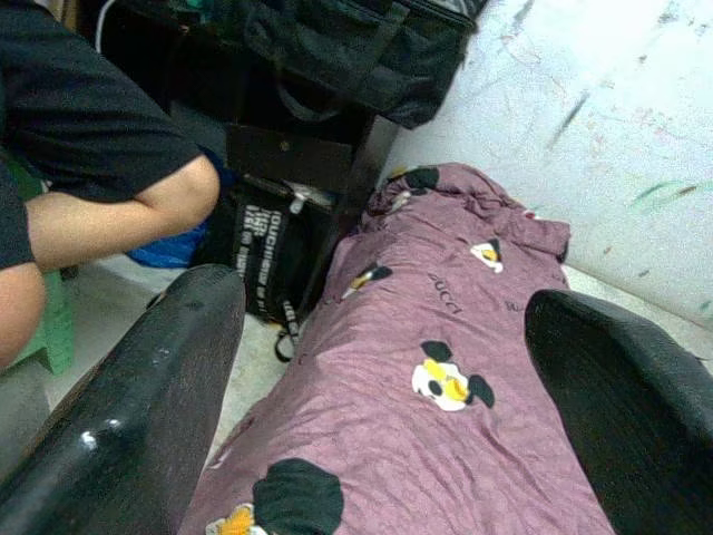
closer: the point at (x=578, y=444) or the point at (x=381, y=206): the point at (x=578, y=444)
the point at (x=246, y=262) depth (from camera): 115.9 centimeters
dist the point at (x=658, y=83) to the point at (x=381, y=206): 75.7 centimeters
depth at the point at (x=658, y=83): 111.2 centimeters
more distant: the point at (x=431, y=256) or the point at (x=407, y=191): the point at (x=407, y=191)
